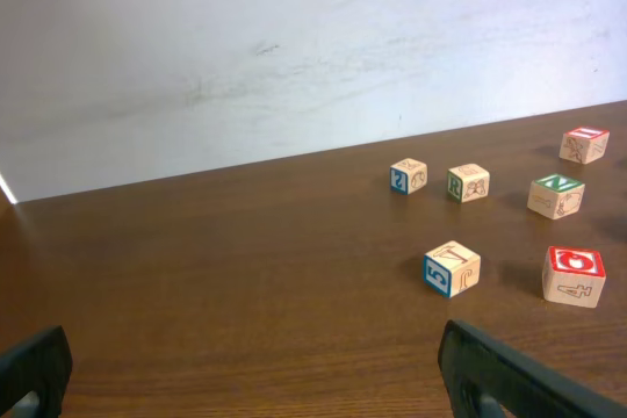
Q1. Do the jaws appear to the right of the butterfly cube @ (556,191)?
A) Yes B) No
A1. B) No

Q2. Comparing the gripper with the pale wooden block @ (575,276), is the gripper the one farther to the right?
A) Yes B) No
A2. B) No

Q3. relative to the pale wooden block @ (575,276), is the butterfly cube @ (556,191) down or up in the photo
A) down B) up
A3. B) up

